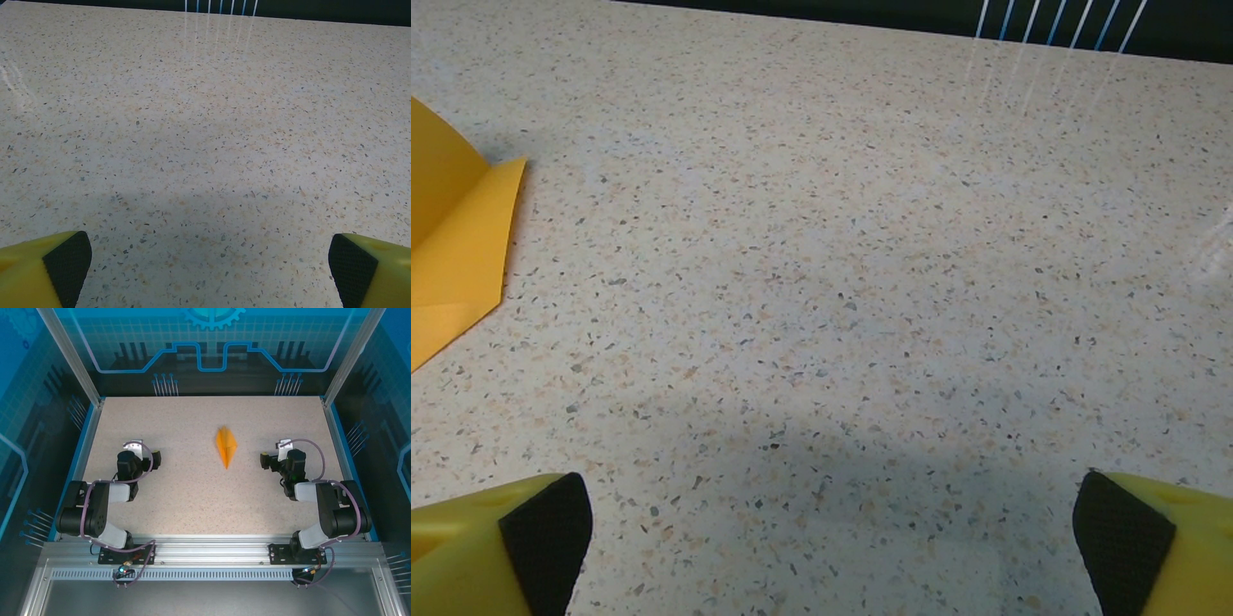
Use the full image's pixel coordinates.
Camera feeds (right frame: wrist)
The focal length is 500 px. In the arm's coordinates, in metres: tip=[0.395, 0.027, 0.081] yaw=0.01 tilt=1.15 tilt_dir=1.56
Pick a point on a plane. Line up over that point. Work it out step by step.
Plane: pixel (449, 243)
Spot straight below the gripper: (818, 584)
Error right in the image ≈ -0.167 m
Error up in the image ≈ 0.135 m
Image right, in the arm's axes = (cos(yaw), sin(yaw)) = (cos(0.01), sin(0.01)) = (1.000, 0.010)
Image up, in the arm's axes = (-sin(yaw), cos(yaw)) = (-0.010, 1.000)
Move = error right · image right + error up · image up = -0.167 · (1.000, 0.010) + 0.135 · (-0.010, 1.000) = (-0.168, 0.133) m
Target = tip + move = (0.395, 0.027) + (-0.168, 0.133) = (0.227, 0.160) m
Length of the move = √((-0.168)² + 0.133²) = 0.214 m
Lined up to begin with (within 0.02 m)? 0.214 ≥ 0.02, so no
